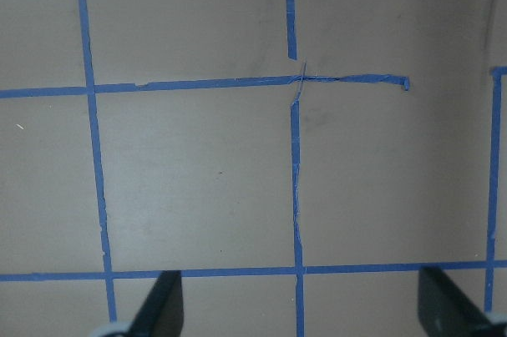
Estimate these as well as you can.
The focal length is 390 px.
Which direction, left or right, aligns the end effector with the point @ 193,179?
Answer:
Left.
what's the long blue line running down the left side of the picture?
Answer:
it looks like a strip of blue tape stuck to the surface.
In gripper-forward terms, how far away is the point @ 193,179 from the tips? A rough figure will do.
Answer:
0.32 m.
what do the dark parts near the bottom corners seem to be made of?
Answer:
they look like dark plastic or rubber.
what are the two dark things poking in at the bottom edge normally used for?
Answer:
gripping and picking things up
